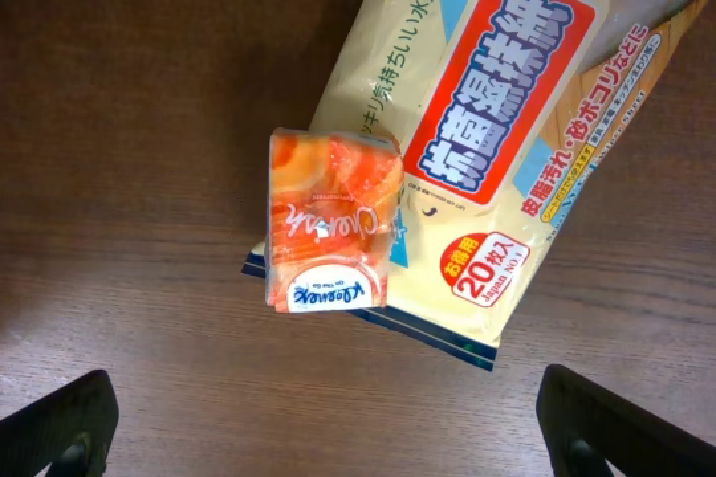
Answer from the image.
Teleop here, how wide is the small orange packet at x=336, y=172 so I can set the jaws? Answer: 5.2 cm.
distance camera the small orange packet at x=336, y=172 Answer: 16.8 cm.
